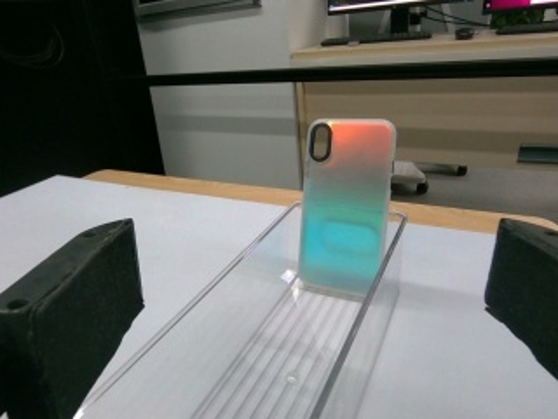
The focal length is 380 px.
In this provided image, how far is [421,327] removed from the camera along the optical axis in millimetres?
288

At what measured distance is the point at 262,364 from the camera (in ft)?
0.887

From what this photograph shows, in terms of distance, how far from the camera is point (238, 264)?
10.39 inches

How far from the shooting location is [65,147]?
151.4cm

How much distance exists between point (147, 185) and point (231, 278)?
1.584 ft

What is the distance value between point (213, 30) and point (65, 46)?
57.6cm

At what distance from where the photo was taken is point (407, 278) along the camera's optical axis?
343 millimetres

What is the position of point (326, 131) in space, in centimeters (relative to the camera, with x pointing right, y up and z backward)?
(4.0, 6.4, -31.4)

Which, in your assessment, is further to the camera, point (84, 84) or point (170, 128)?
point (170, 128)

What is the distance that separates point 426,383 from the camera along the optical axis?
0.243 m

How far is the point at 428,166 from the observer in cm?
215.5

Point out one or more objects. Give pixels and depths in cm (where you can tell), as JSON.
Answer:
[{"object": "iridescent phone case", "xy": [346, 205], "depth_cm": 31.5}, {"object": "long clear plastic tray", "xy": [295, 350]}]

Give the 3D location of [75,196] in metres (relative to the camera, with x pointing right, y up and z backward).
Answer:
(-0.331, 0.021, -0.615)

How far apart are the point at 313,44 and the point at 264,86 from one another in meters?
0.300

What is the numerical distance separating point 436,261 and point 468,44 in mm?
1108

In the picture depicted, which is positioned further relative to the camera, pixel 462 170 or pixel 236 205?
pixel 462 170

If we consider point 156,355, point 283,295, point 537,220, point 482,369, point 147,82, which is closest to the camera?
point 156,355

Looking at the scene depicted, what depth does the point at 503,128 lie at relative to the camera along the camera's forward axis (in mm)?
1266
